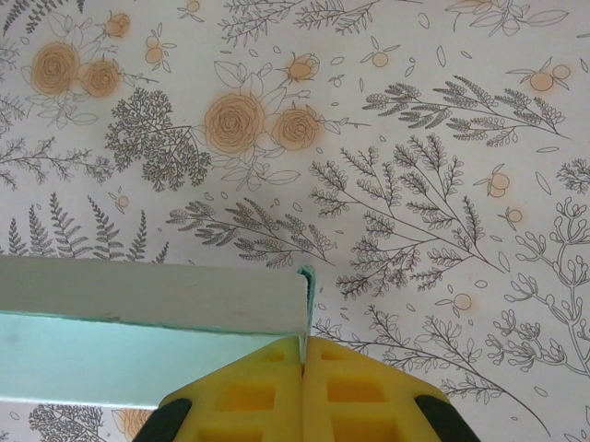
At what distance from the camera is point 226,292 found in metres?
0.106

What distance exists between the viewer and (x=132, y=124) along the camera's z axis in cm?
24.4

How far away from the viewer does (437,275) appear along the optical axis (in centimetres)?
20.1

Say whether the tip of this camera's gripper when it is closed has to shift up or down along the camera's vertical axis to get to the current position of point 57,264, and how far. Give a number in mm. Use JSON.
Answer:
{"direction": "up", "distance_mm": 21}

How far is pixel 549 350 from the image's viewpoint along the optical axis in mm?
187

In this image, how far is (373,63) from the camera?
21.6 cm

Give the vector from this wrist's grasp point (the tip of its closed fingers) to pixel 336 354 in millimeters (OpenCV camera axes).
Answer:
(7, -5, -12)

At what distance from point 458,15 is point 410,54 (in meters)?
0.035

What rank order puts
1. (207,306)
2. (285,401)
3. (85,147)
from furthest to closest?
(85,147), (207,306), (285,401)

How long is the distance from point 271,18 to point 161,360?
218 mm

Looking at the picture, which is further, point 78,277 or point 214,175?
point 214,175

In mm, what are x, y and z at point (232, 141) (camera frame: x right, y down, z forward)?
(-41, -51, 230)

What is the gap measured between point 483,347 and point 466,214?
0.240 ft

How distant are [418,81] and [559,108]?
0.251ft

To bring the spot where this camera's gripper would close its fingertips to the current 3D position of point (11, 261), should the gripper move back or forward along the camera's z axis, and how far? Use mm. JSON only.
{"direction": "forward", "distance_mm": 30}

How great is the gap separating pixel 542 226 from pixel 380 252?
0.087 meters

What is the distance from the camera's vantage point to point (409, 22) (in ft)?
0.702

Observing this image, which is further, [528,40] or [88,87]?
[88,87]

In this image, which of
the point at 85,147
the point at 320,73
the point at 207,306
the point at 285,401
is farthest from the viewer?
the point at 85,147

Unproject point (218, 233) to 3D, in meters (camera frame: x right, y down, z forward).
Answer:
(-0.050, 0.008, 0.227)

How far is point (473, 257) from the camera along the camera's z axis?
0.198 m

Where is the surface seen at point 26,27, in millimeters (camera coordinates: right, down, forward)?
(-204, -145, 267)

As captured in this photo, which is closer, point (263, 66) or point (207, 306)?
point (207, 306)

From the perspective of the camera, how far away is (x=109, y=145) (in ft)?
0.809

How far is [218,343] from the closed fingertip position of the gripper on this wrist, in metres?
0.022

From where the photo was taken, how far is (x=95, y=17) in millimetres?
257

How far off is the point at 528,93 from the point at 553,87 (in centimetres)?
1.3
